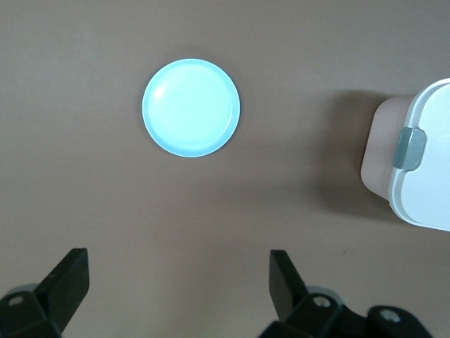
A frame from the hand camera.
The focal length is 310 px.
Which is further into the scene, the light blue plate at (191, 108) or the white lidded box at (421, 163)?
I think the light blue plate.
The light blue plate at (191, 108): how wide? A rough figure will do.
Around 7 inches across.
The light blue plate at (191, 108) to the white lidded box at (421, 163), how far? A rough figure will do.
It's about 16 inches.
